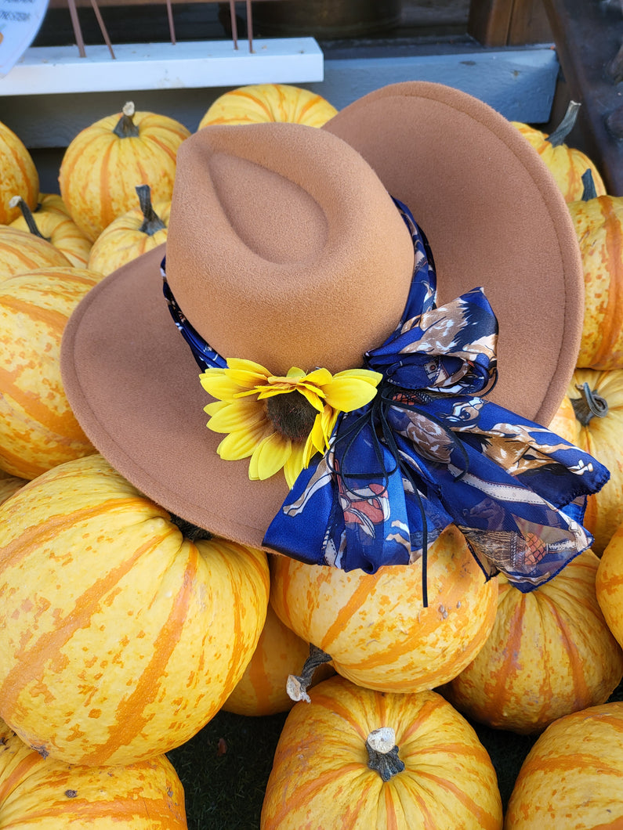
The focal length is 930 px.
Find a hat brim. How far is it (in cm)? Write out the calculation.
Position in the image: (469, 248)
Opposite edges: (91, 439), (555, 190)
Apparent span = sqrt((555 - 91)^2 + (439 - 190)^2) = 527 px
True span ≈ 36.3 cm
Distance from the camera = focal length * true span / apparent span = 930 * 36.3 / 527 = 64.1 cm
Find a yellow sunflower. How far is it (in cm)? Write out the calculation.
Position in the image: (280, 413)
Opposite edges: (208, 424), (374, 396)
Apparent span = sqrt((374 - 208)^2 + (424 - 396)^2) = 168 px
True span ≈ 10.9 cm
Distance from the camera = focal length * true span / apparent span = 930 * 10.9 / 168 = 60.3 cm
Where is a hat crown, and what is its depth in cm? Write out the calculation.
Position in the image: (287, 247)
Opposite edges: (190, 138), (371, 347)
Apparent span = sqrt((371 - 190)^2 + (347 - 138)^2) = 276 px
True span ≈ 17.3 cm
Distance from the camera = focal length * true span / apparent span = 930 * 17.3 / 276 = 58.3 cm
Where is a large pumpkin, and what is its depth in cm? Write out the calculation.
Position in the image: (390, 615)
Opposite edges: (276, 611), (494, 618)
Apparent span = sqrt((494 - 276)^2 + (618 - 611)^2) = 218 px
True span ≈ 15.2 cm
Distance from the camera = focal length * true span / apparent span = 930 * 15.2 / 218 = 64.8 cm
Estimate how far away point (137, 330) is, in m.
0.710
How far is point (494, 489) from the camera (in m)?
0.556
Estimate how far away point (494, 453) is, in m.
0.560
